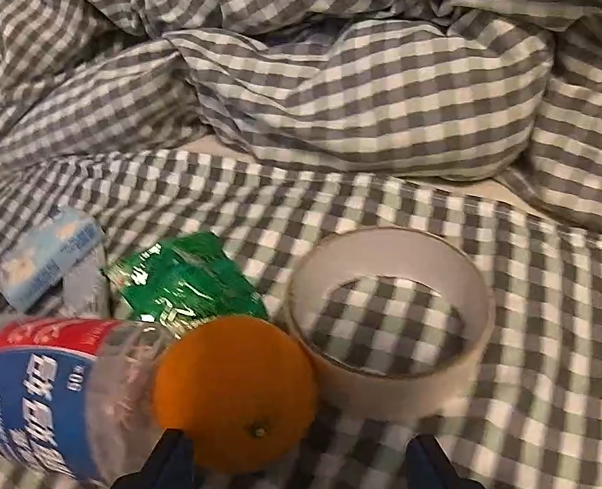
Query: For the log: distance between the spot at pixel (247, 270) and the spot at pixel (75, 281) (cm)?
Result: Close to 10.2 cm.
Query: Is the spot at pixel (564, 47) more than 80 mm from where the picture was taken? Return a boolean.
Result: true
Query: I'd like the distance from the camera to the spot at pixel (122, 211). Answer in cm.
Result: About 26.7 cm from the camera.
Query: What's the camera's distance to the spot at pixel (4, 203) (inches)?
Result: Roughly 11.5 in.
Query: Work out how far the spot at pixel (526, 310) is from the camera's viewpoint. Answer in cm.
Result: That's 16.9 cm.
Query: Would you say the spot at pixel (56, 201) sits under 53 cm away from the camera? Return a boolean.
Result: true
